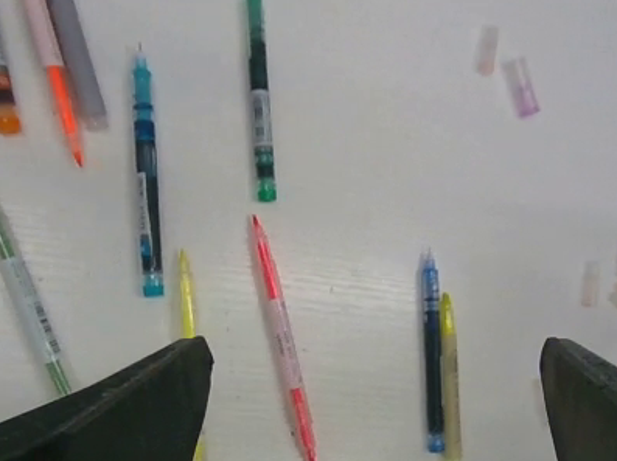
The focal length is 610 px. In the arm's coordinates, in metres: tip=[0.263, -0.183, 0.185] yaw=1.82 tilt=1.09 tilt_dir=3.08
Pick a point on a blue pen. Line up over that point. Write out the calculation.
Blue pen: pixel (148, 183)
Going straight down, the gripper lands at: (209, 353)
Error right in the picture: about -0.032 m
Error up in the picture: about 0.081 m
Picture right, in the arm's axes = (cos(yaw), sin(yaw)) = (cos(1.82), sin(1.82)) = (-0.247, 0.969)
Picture up, in the arm's axes = (-sin(yaw), cos(yaw)) = (-0.969, -0.247)
Move = error right * picture right + error up * picture up = -0.032 * (-0.247, 0.969) + 0.081 * (-0.969, -0.247) = (-0.071, -0.051) m
Target = tip + move = (0.263, -0.183) + (-0.071, -0.051) = (0.192, -0.234) m
Distance to move = sqrt((-0.071)^2 + (-0.051)^2) = 0.087 m
Already lined up (within 0.02 m)? 0.087 >= 0.02, so no
